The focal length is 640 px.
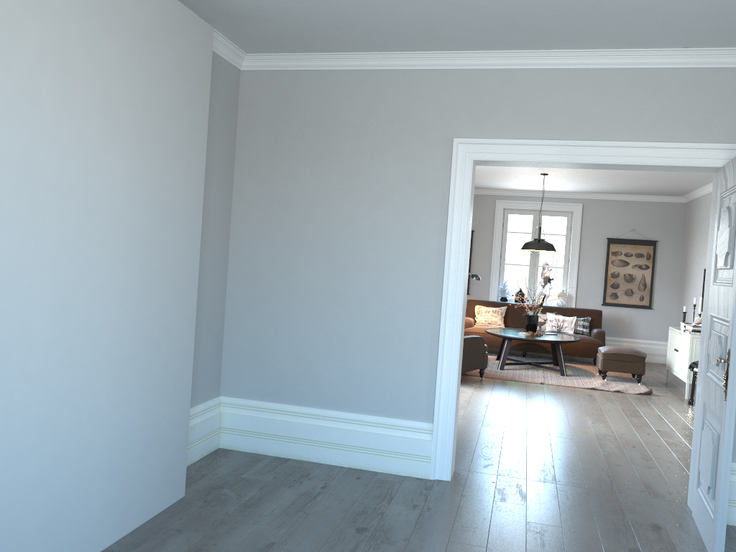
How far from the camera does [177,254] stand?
3.32 meters

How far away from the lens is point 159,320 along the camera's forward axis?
10.5 ft

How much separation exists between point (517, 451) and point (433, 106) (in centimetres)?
265

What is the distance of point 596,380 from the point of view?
828 cm

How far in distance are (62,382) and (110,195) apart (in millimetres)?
806

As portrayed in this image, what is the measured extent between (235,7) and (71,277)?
6.06ft

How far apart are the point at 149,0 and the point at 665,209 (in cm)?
957

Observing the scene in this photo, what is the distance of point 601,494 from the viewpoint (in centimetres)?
404

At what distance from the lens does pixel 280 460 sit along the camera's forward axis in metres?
4.29

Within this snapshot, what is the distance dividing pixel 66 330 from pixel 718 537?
313 centimetres

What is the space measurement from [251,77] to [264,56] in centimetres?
19

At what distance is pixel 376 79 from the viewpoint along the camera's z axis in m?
4.23

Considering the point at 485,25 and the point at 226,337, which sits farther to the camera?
the point at 226,337

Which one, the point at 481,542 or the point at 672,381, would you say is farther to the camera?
the point at 672,381

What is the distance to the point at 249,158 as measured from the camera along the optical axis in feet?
14.6

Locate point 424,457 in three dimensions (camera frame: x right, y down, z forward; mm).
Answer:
(365, 1201, 4122)

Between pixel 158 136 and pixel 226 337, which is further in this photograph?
pixel 226 337

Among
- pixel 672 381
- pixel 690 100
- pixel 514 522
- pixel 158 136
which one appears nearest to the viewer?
pixel 158 136

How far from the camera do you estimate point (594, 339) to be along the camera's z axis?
9.57 m

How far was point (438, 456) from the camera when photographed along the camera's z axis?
162 inches

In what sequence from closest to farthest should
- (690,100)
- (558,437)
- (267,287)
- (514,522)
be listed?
(514,522) < (690,100) < (267,287) < (558,437)

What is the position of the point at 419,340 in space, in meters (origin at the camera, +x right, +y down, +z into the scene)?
(0.34, 0.45, 4.17)

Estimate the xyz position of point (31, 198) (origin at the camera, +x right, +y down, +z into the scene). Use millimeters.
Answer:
(-1225, -267, 2324)
